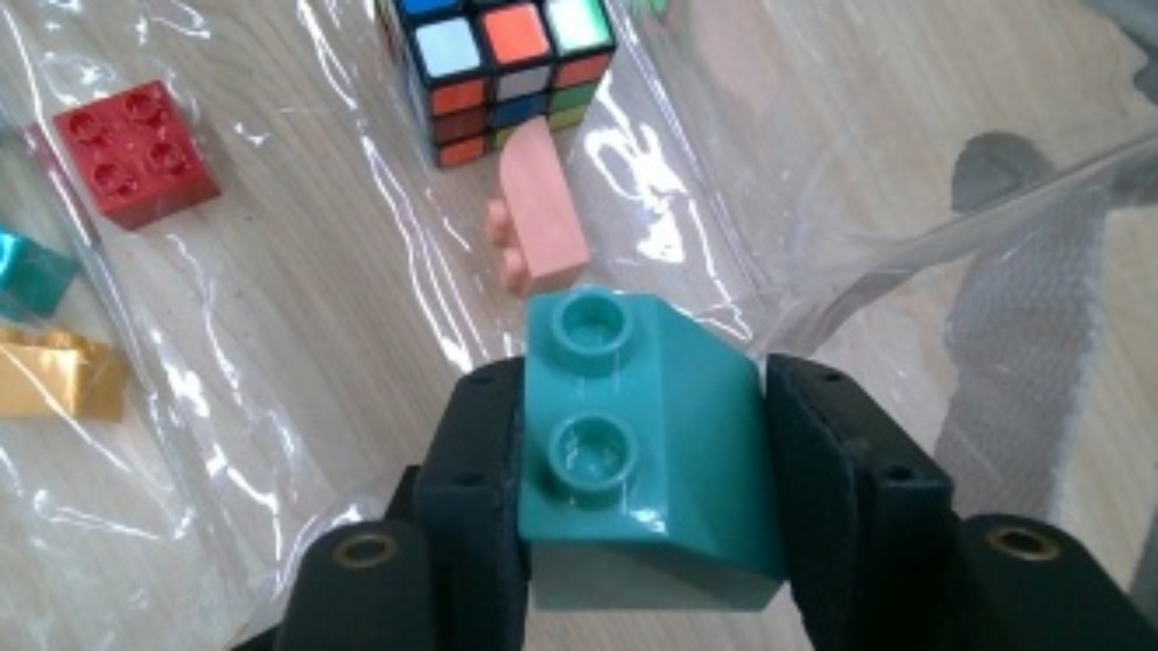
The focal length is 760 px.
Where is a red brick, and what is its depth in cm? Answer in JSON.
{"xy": [134, 152], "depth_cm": 21.9}
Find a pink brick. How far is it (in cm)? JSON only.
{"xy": [544, 215], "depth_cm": 22.8}
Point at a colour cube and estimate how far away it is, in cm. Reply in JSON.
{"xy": [495, 26], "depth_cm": 20.4}
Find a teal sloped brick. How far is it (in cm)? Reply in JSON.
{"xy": [641, 453], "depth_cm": 8.5}
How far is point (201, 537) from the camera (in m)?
0.231
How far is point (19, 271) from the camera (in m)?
0.204
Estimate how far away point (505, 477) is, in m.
0.074
